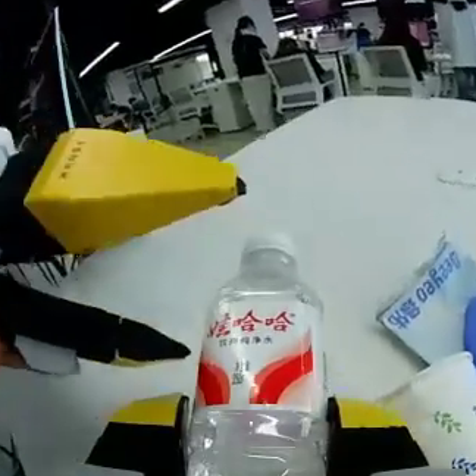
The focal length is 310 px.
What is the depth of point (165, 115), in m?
4.793
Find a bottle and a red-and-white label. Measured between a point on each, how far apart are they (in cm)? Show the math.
Bottle: pixel (257, 437), depth ≈ 8.2 cm
Red-and-white label: pixel (263, 356), depth ≈ 9.9 cm
Difference in the image plane ≈ 2.1 cm
Depth difference = 9.9 - 8.2 = 1.7 cm
Distance = sqrt(difference in the image plane^2 + depth difference^2) = sqrt(2.1^2 + 1.7^2) = 2.7 cm
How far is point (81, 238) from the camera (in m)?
0.066
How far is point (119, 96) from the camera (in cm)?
452.0
